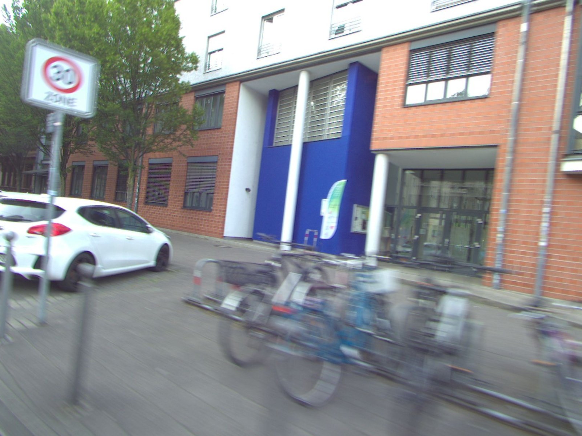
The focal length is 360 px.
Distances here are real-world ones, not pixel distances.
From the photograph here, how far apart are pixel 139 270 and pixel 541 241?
9575mm

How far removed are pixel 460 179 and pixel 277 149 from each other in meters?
7.85

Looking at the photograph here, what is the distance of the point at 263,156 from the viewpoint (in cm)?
1656

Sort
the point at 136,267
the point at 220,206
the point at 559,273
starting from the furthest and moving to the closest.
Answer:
the point at 220,206, the point at 559,273, the point at 136,267

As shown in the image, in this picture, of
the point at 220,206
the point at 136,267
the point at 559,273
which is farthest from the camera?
the point at 220,206

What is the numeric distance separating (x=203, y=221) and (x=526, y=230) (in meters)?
12.6

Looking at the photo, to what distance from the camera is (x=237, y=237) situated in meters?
16.8

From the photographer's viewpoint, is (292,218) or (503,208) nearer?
(503,208)

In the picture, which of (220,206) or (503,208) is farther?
(220,206)

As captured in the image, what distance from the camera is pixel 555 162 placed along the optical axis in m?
8.89

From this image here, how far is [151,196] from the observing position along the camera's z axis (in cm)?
1997

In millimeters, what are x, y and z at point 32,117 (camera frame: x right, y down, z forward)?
(-14447, -5403, 19693)

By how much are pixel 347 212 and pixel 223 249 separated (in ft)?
15.5

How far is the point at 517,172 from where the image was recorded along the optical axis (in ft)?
30.9

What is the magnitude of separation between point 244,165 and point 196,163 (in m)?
2.61

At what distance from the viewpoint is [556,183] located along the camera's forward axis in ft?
29.2

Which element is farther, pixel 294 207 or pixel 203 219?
pixel 203 219

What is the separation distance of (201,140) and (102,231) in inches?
469

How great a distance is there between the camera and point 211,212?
1650 centimetres

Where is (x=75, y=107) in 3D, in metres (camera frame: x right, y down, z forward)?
(-2.41, -1.19, 3.95)

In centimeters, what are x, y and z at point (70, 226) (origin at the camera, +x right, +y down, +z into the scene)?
(-347, 13, 552)

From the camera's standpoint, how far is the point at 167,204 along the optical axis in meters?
18.7

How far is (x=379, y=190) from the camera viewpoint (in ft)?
38.8
